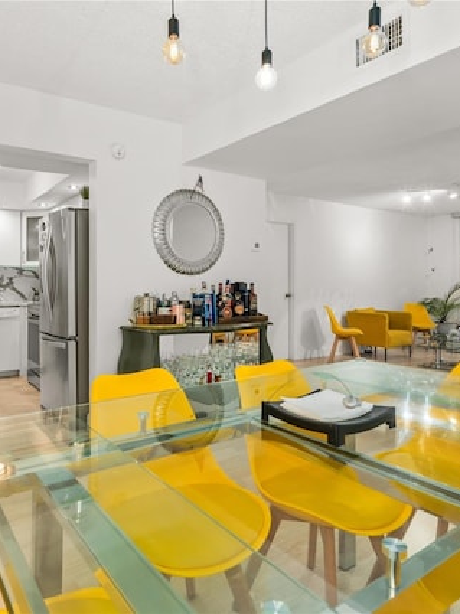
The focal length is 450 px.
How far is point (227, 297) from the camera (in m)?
3.748
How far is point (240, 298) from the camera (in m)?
3.842
